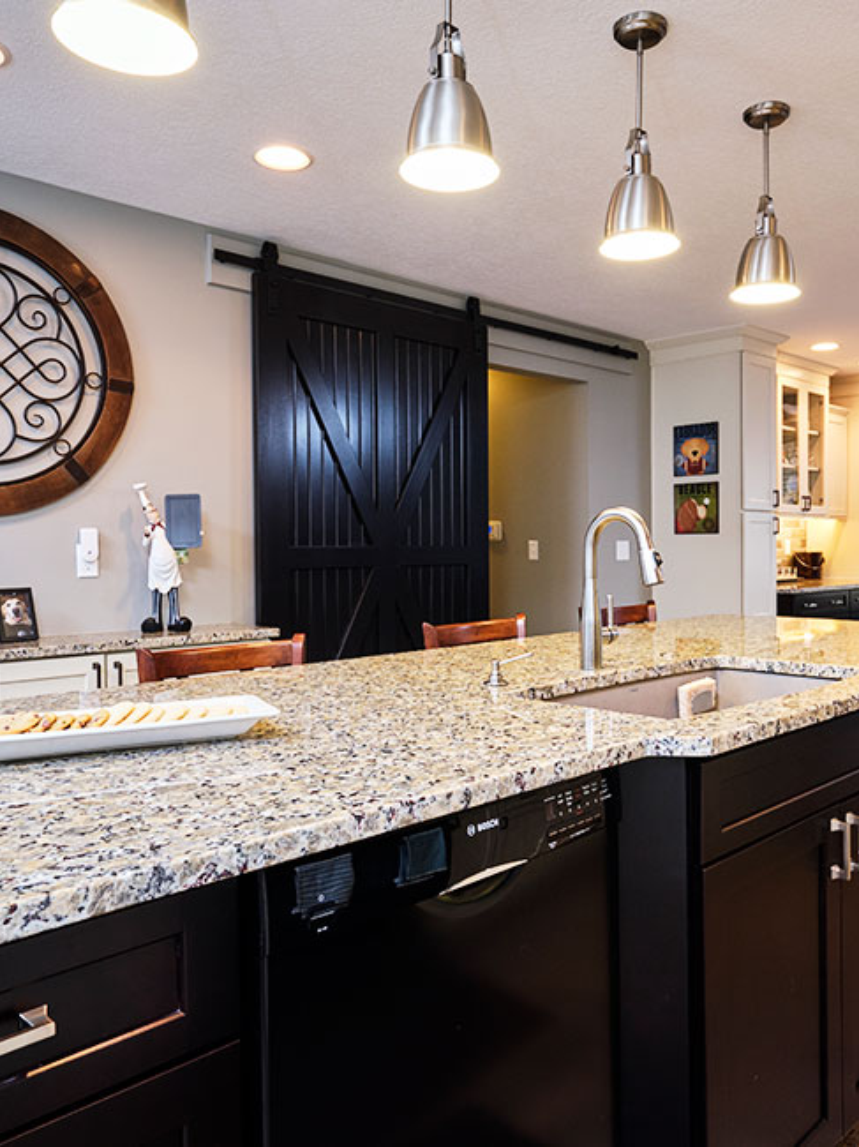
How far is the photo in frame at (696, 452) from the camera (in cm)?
549.2
